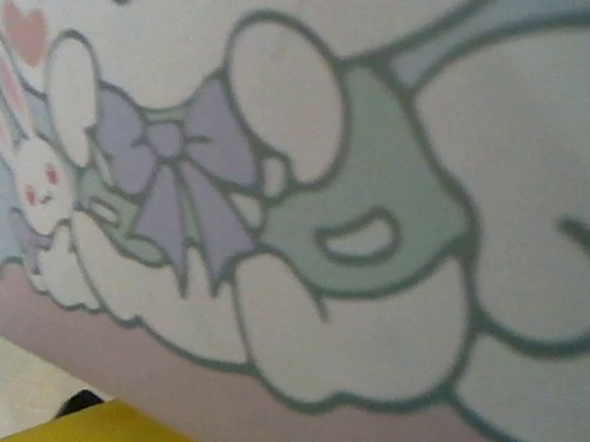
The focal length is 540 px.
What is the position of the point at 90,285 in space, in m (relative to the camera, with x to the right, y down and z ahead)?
(-0.029, 0.009, 0.078)

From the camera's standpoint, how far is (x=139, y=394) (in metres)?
0.075

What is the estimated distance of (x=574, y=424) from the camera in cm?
4.5

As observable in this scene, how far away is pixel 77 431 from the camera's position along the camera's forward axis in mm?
75

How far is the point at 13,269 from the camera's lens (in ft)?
0.287

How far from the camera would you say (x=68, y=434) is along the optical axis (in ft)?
0.246

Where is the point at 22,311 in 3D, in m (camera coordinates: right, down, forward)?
(-0.044, 0.015, 0.089)

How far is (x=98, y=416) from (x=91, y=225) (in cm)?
2.8

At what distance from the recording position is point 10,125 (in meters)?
0.081

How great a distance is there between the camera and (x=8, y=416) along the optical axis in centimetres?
37.4

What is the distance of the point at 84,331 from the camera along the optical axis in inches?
3.17

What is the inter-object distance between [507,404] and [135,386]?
50 millimetres

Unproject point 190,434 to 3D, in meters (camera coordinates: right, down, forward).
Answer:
(-0.013, 0.028, 0.071)

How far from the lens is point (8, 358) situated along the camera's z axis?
343 millimetres
